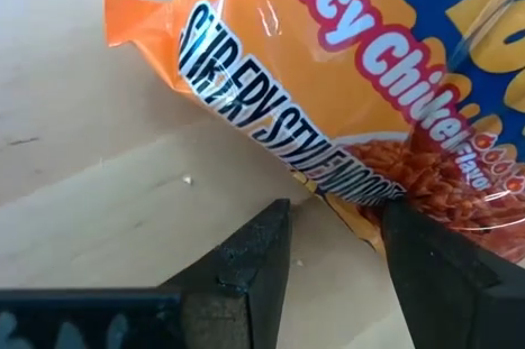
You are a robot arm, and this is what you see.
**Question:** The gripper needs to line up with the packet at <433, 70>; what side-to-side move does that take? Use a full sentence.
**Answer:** The lateral offset of the packet at <433, 70> from the gripper fingertips is 0.6 inches right.

